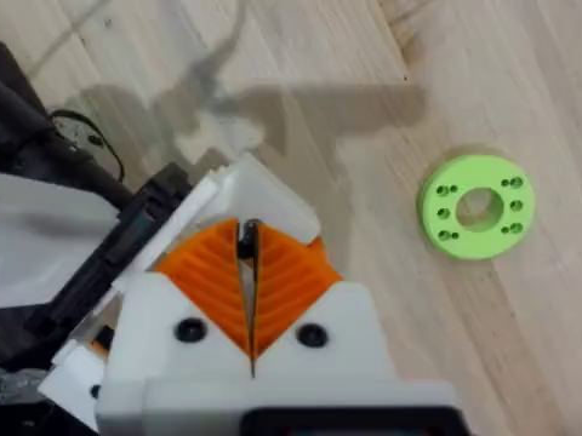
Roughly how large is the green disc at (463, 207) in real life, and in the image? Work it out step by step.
Real span ≈ 9.0 cm
Edges: (420, 207), (534, 207)
Span in pixels = 534 - 420 = 114 px
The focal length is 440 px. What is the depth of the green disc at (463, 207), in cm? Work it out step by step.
Distance from the camera = focal length × real span / span in pixels = 440 × 9.0 / 114 = 34.7 cm
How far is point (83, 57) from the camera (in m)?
0.379
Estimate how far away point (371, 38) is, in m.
0.359
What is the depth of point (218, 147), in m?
0.388
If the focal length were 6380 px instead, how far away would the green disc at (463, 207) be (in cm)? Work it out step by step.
Distance from the camera = focal length × real span / span in pixels = 6380 × 9.0 / 114 = 503.7 cm
